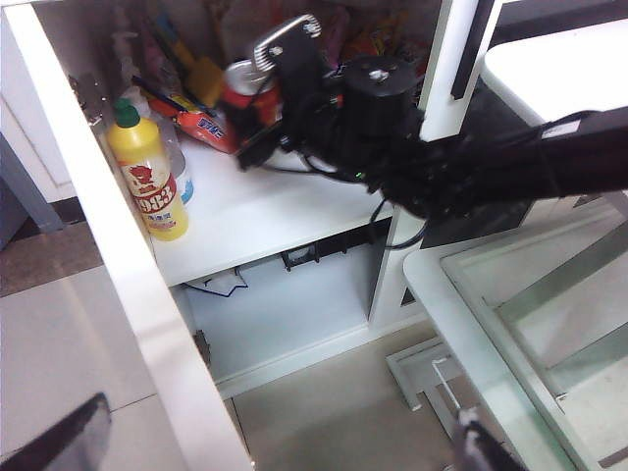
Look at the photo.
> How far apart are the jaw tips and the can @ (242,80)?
Estimated at 16.4 in.
